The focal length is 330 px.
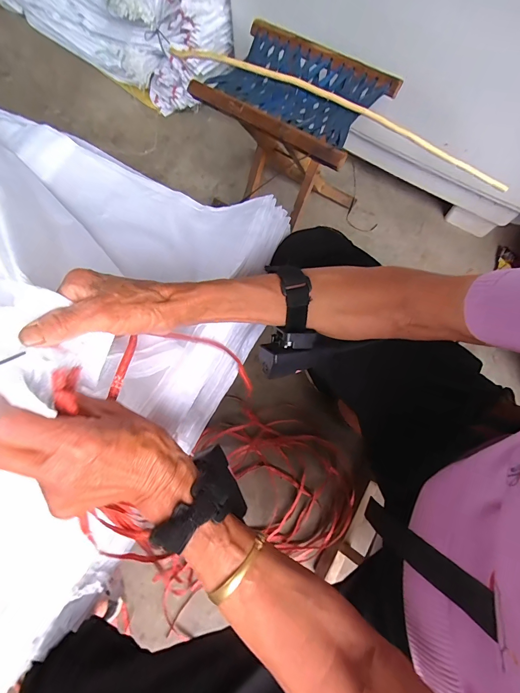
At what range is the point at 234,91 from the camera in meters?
0.611

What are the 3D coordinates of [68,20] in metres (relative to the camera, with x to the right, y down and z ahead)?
(-0.554, -0.945, 0.958)

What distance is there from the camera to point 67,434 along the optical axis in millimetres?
203

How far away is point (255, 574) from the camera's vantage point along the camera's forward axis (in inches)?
9.60

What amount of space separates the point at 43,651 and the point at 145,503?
0.247 meters

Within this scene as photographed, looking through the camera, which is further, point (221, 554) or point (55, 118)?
point (55, 118)

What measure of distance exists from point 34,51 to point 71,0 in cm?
25.0

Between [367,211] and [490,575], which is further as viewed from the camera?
[367,211]

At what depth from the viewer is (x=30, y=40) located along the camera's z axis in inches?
42.36

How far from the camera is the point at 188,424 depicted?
16.15 inches

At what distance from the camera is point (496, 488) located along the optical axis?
0.287 meters

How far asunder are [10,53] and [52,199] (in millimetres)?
1119

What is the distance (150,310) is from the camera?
0.264 metres

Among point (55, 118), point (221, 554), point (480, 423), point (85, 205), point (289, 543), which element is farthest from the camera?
point (55, 118)

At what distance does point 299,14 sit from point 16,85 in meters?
0.960

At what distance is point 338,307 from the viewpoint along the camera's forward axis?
305 mm

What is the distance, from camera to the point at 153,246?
0.449 meters

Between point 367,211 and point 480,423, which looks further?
point 367,211

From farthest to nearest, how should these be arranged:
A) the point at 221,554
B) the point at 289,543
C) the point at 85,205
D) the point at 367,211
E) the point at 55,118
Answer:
1. the point at 55,118
2. the point at 367,211
3. the point at 289,543
4. the point at 85,205
5. the point at 221,554

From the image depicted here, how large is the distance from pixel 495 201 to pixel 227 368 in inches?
27.51

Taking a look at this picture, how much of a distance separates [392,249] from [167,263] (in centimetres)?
58.8

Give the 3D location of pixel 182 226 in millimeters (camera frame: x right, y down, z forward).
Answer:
(-108, -167, 458)

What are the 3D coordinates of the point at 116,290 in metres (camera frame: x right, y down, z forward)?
(-0.111, -0.044, 0.257)
